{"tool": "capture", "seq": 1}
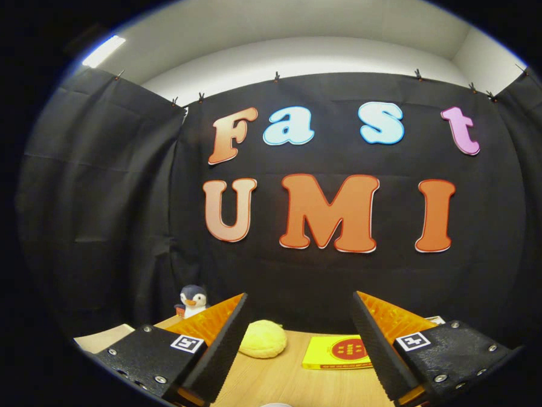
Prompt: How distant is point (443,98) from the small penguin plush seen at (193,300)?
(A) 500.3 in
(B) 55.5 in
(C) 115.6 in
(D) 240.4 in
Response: B

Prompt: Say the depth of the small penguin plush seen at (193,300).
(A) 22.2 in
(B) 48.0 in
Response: A

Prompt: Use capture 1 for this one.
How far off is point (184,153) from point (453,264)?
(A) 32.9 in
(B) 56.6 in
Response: B

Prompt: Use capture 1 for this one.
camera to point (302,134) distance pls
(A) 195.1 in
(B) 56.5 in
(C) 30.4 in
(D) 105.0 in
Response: C

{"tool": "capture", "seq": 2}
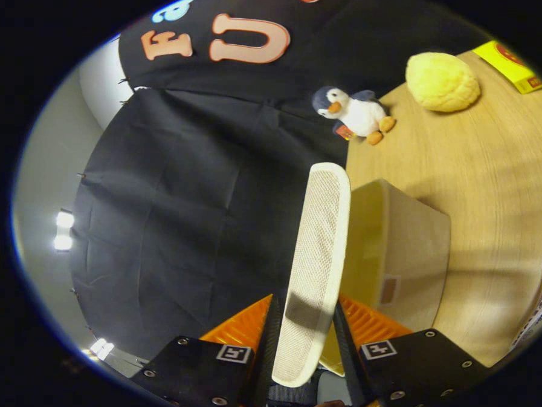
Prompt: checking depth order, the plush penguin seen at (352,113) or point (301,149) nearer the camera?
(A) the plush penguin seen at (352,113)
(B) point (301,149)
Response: A

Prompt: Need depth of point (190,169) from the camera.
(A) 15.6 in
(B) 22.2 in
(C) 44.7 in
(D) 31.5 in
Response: D

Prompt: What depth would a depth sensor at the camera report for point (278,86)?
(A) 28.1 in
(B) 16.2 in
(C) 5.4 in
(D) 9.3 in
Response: A

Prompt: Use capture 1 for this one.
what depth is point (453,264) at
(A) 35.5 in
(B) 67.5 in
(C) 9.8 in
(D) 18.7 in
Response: D

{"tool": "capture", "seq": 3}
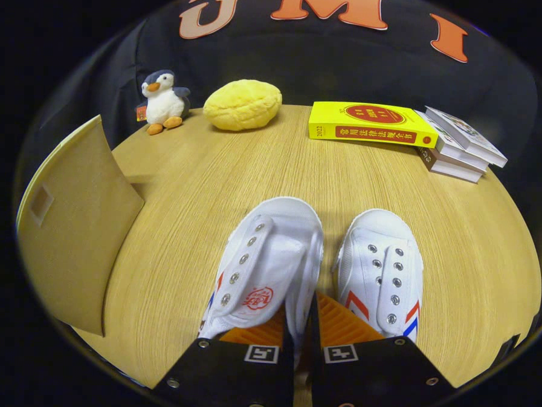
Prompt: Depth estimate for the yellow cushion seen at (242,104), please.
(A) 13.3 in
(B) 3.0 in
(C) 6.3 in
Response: A

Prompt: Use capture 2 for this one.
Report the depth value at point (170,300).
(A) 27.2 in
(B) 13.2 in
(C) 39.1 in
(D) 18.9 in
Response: A

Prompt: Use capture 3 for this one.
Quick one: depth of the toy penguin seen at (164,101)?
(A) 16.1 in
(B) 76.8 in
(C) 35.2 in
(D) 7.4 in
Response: A

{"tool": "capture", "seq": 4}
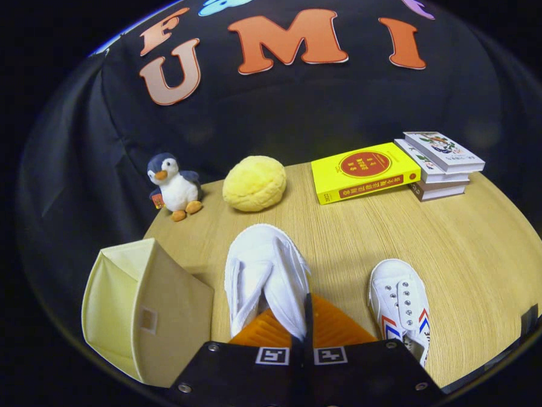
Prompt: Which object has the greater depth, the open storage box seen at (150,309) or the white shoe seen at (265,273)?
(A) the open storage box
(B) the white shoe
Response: A

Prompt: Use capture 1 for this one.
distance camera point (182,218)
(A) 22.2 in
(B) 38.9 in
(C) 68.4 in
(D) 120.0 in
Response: B

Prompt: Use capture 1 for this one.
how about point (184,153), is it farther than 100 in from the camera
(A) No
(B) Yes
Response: A

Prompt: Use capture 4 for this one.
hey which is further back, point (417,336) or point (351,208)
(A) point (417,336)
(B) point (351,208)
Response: B

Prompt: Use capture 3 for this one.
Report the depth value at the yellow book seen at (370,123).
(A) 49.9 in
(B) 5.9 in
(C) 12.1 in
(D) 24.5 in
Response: C

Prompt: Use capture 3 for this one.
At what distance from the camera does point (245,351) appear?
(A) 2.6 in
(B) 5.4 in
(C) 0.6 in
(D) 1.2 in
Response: A

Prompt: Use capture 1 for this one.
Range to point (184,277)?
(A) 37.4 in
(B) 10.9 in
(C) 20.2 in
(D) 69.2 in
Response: A

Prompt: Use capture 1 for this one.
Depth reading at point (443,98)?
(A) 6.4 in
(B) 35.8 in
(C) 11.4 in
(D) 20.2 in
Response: D

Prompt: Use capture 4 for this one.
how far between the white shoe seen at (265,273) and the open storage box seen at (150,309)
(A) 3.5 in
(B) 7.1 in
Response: B

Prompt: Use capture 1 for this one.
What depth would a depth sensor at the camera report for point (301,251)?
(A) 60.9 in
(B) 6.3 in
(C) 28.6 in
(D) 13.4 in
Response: C

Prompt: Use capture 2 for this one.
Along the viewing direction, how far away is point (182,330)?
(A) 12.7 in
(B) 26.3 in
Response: B

